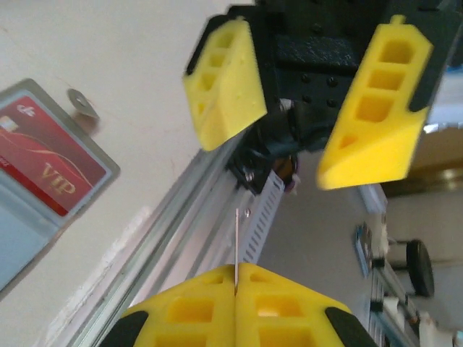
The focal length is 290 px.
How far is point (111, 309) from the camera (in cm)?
23.7
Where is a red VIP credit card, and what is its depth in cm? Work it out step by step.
Position in the image: (40, 155)
Opposite edges: (17, 180), (65, 130)
Size in pixels = √((65 − 17)² + (180 − 130)²) = 69 px
Actual size ≈ 5.4 cm
Distance from the camera = focal length × actual size ÷ size in pixels = 290 × 5.4 ÷ 69 = 22.7 cm
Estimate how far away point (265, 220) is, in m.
0.420
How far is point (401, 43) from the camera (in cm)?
10.2
